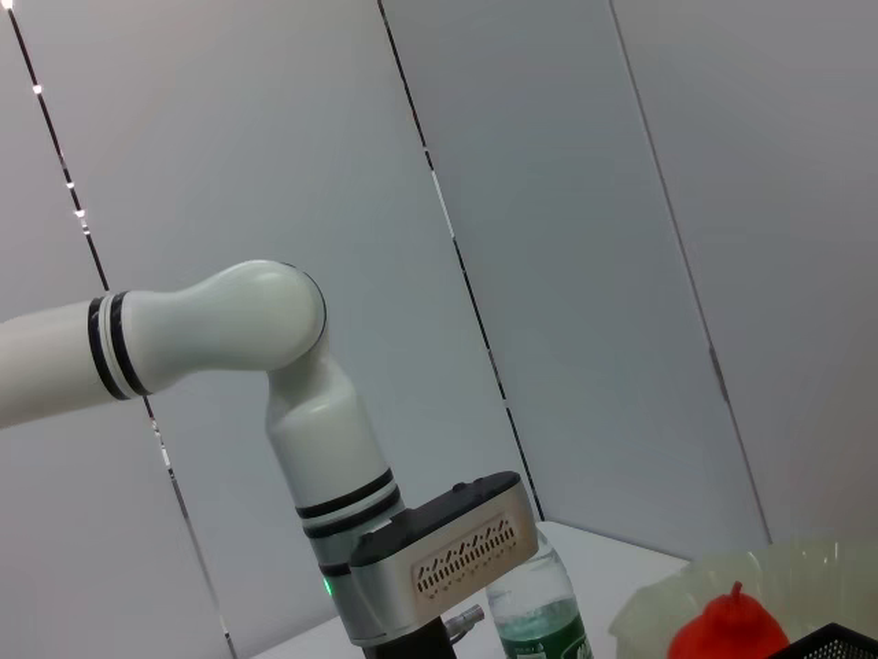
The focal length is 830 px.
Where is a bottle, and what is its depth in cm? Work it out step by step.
Position in the image: (539, 621)
Edges: (491, 614), (573, 591)
Span in pixels = √((573 - 491)² + (614 - 591)²) = 85 px
True span ≈ 6.0 cm
Distance = focal length × true span / span in pixels = 830 × 6.0 / 85 = 58.6 cm
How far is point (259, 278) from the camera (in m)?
0.448
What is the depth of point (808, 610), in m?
0.623
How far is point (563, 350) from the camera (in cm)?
90.4
